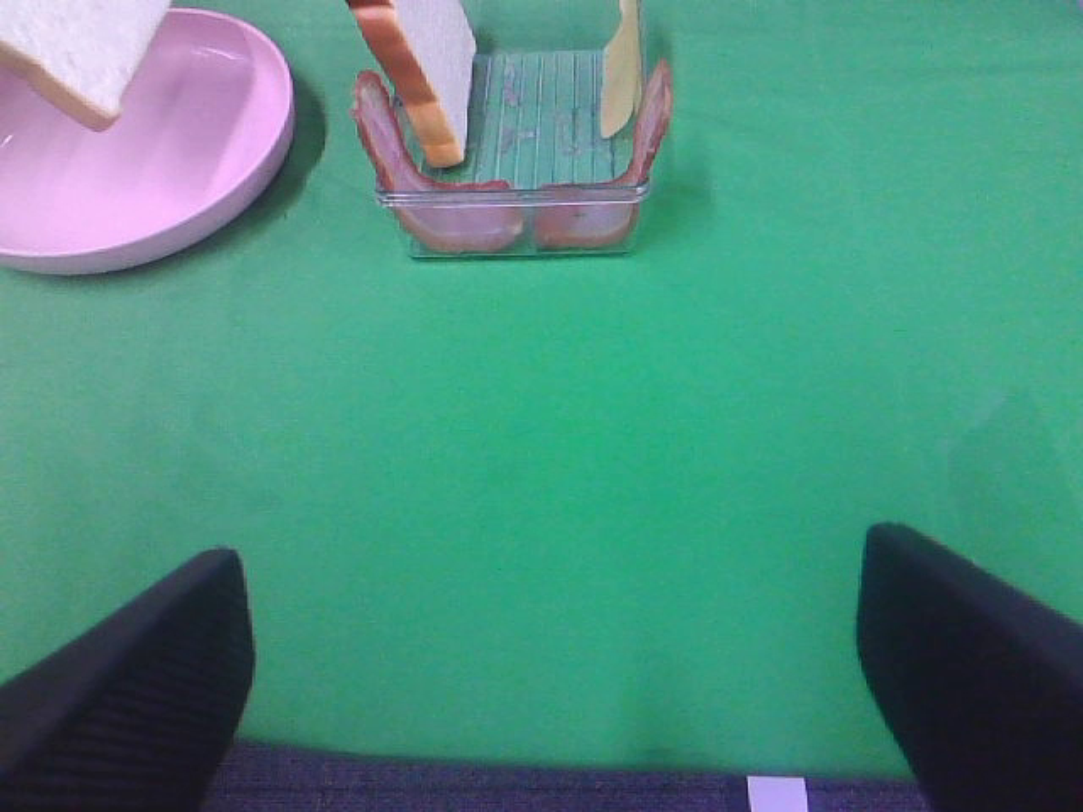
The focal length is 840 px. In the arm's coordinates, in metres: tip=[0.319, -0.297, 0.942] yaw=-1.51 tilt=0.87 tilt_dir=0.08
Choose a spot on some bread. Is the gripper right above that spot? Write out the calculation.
Bread: pixel (423, 43)
Spot straight below the gripper: (538, 746)
Error right in the image: about -0.057 m
Error up in the image: about 0.326 m
Image right, in the arm's axes = (cos(yaw), sin(yaw)) = (cos(-1.51), sin(-1.51)) = (0.061, -0.998)
Image up, in the arm's axes = (-sin(yaw), cos(yaw)) = (0.998, 0.061)
Move = error right * image right + error up * image up = -0.057 * (0.061, -0.998) + 0.326 * (0.998, 0.061) = (0.322, 0.077) m
New position = tip + move = (0.319, -0.297) + (0.322, 0.077) = (0.641, -0.220) m
Distance to move = sqrt(0.322^2 + 0.077^2) = 0.331 m
Lined up (within 0.02 m)? 0.331 >= 0.02, so no
